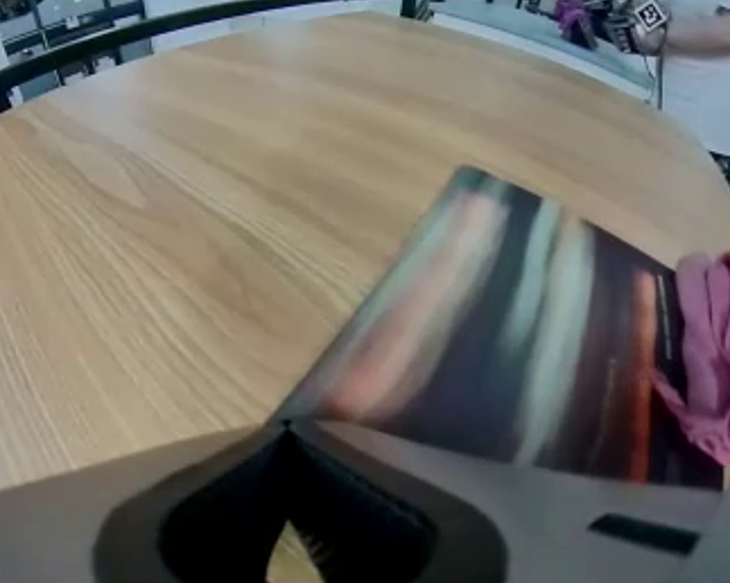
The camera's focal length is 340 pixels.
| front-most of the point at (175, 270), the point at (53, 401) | point at (53, 401) |
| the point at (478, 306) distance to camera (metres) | 0.16 |
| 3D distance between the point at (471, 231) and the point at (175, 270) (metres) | 0.16 |
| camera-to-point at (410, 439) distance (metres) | 0.12 |
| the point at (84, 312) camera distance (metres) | 0.12 |
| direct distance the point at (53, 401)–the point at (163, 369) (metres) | 0.05 |
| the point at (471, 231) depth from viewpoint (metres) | 0.20 |
